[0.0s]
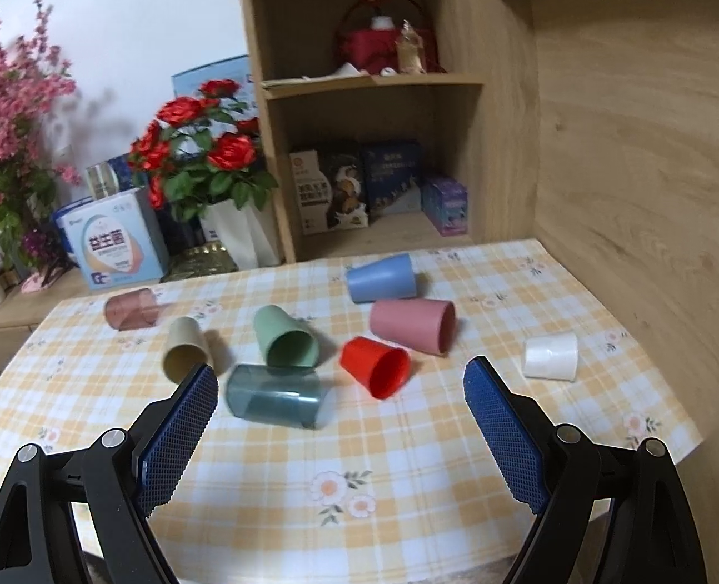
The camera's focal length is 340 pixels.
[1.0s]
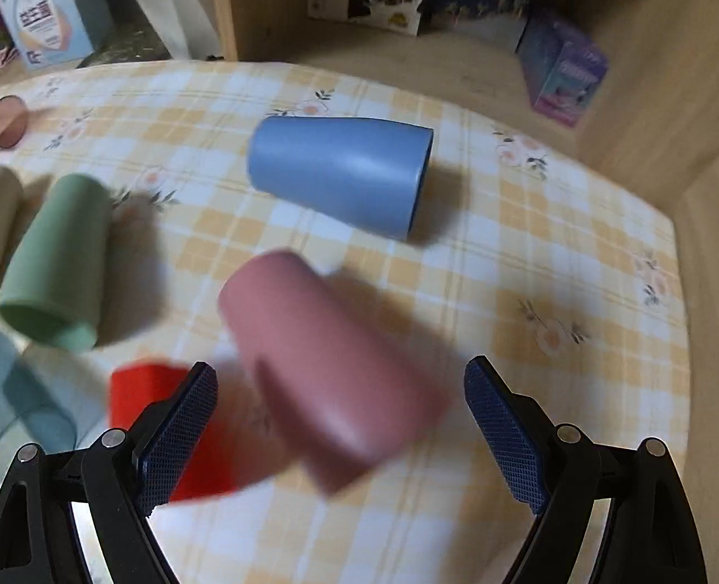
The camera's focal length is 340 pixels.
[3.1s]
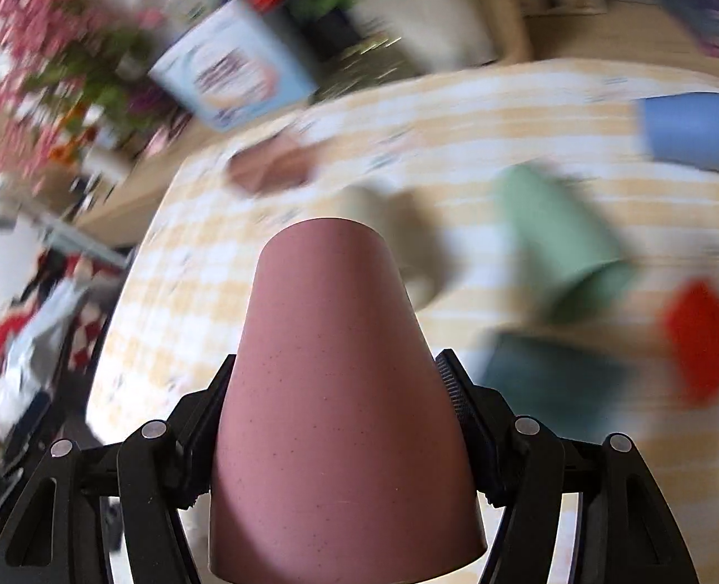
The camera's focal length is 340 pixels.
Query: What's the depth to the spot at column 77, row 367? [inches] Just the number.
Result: 51.0
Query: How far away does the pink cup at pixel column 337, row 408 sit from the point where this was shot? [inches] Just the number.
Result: 3.0
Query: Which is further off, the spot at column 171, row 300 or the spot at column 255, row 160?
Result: spot at column 171, row 300
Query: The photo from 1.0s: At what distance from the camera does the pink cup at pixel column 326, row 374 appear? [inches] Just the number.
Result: 5.3
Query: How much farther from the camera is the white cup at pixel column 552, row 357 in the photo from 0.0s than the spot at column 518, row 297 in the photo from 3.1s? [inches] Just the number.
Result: 4.6
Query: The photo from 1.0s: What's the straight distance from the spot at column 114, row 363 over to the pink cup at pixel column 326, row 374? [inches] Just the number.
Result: 6.0
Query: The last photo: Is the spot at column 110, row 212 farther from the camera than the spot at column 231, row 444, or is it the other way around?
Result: spot at column 110, row 212
